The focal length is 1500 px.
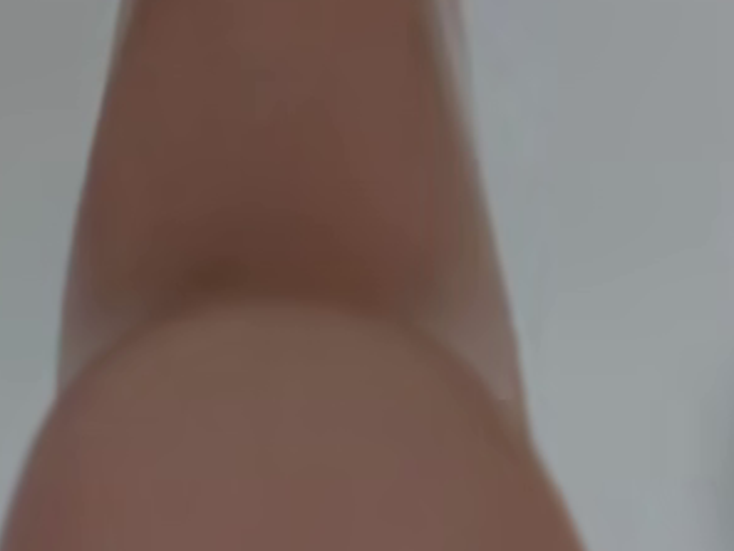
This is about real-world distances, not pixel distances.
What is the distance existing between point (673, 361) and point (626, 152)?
1.97 inches

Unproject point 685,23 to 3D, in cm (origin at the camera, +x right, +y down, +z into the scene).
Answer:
(7.2, -5.7, 35.2)

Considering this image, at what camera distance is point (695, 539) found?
0.36 m

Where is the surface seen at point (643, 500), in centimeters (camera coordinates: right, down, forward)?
(6.5, 5.3, 36.2)

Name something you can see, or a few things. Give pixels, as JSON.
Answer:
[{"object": "pink bottle", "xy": [291, 433]}]

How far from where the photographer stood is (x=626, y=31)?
351 mm

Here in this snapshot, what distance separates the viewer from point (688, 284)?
0.36m

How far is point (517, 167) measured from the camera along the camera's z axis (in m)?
0.35

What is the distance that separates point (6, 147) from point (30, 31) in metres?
0.03

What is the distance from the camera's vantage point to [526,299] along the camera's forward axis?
35.4cm

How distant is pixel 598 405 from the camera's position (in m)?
0.36

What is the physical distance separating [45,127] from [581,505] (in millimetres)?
153

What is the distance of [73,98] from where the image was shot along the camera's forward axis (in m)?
0.33

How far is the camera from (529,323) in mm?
355
